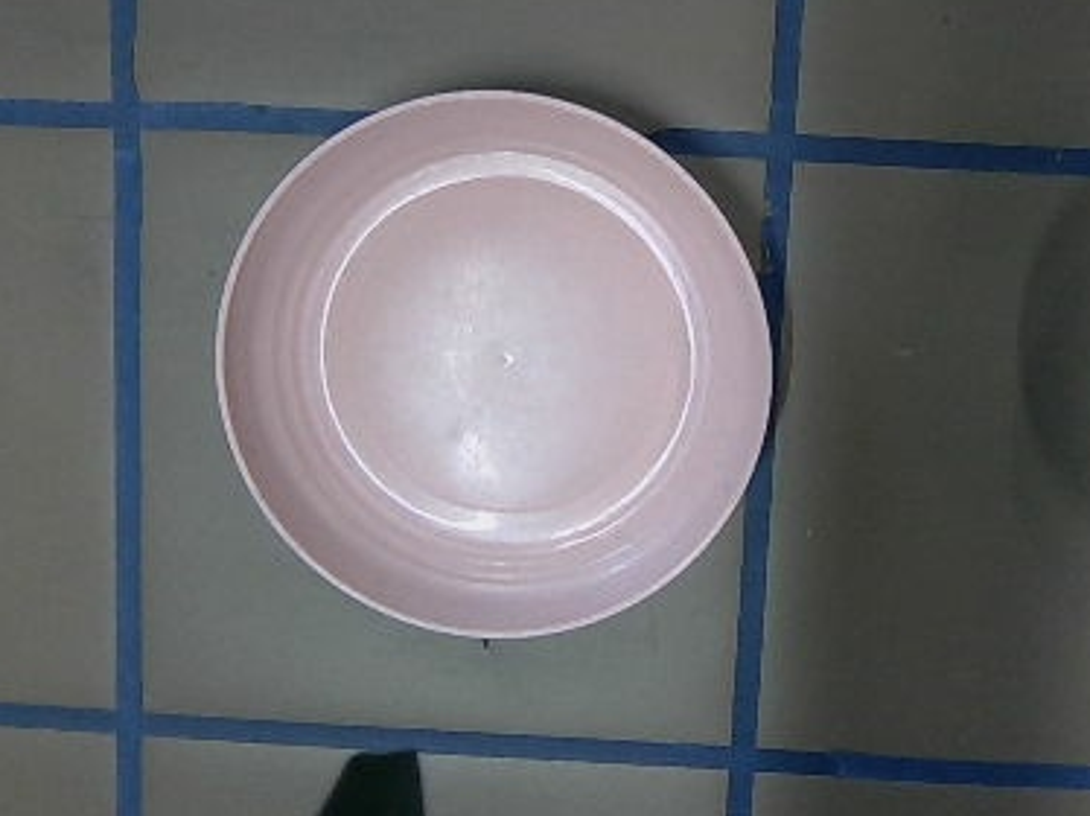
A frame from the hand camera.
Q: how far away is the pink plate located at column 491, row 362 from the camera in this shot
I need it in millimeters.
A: 511 millimeters
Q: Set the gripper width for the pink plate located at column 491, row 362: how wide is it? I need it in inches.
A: 8.0 inches
